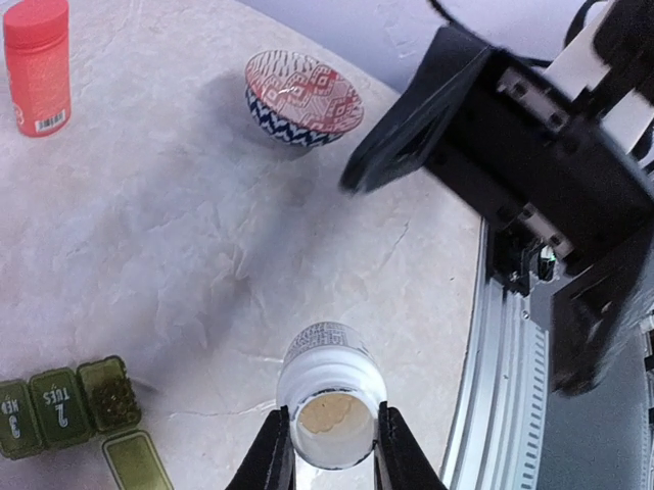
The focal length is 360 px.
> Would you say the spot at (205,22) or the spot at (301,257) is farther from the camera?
The spot at (205,22) is further away.
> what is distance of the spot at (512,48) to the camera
45 cm from the camera.
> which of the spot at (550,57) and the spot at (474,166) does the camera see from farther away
The spot at (550,57) is farther.
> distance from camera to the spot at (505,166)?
Maybe 13 cm.
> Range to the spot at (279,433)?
7 cm or so.
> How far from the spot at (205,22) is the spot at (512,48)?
That's roughly 45 cm.
